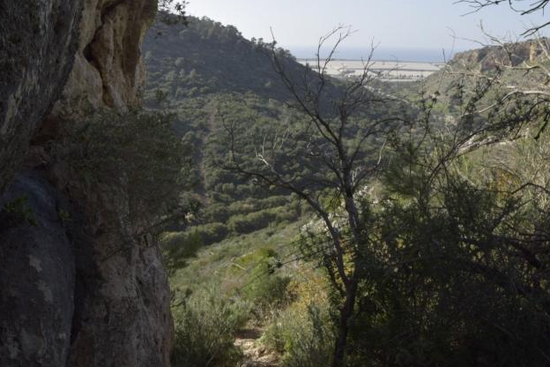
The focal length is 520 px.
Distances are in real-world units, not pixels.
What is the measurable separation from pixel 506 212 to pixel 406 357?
5.36ft

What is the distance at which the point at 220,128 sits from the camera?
2705 centimetres

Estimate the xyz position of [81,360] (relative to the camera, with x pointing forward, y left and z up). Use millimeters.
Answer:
(3578, 1334, -1216)

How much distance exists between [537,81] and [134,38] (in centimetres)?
723

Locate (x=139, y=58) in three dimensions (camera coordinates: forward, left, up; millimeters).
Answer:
(6658, 1765, 1627)

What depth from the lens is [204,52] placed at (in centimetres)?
4180

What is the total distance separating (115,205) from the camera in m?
4.25

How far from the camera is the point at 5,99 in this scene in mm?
2259

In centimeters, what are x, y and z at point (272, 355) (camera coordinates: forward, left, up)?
(764, 3, -251)

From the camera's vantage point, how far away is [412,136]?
19.6 ft

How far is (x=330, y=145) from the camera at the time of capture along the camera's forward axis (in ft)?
19.8

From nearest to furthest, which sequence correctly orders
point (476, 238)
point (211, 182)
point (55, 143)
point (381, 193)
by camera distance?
point (55, 143) → point (476, 238) → point (381, 193) → point (211, 182)

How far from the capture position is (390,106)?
6638 mm

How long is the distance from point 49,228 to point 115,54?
2925mm

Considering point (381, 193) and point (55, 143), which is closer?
point (55, 143)

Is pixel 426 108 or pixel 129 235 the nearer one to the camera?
pixel 129 235

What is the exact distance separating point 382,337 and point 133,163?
293 cm

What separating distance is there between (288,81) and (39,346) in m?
3.50

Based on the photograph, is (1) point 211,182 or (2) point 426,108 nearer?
(2) point 426,108

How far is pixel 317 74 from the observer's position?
580 centimetres

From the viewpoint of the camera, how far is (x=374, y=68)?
6.13 metres

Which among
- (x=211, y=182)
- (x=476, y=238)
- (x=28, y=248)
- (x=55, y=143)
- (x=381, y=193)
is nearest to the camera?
(x=28, y=248)

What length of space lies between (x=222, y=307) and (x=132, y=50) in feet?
15.3
